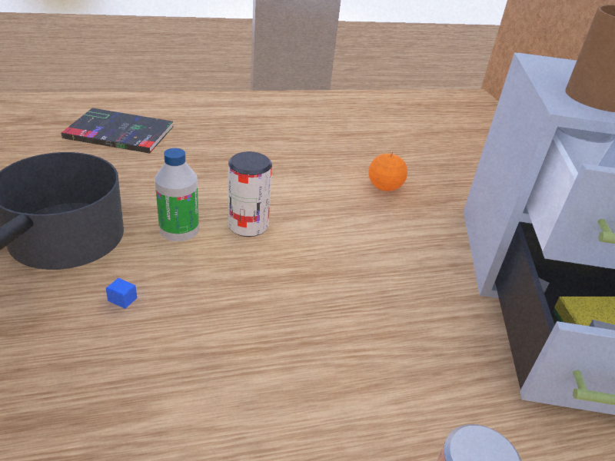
the point at column 108, row 128 depth beyond the can located at column 249, row 193 - 0.27 m
further back: the book located at column 118, row 130 or the pot located at column 56, row 194 - the book
camera-to-block located at column 121, row 293 distance - 0.69 m
the point at column 580, row 381 camera range - 0.58 m
Euclidean the can located at column 249, row 193–the book located at column 118, row 130 - 0.42 m
the point at column 554, row 452 range from camera - 0.59 m
the point at column 112, row 223-the point at column 552, row 212 closer to camera - the point at column 552, row 212
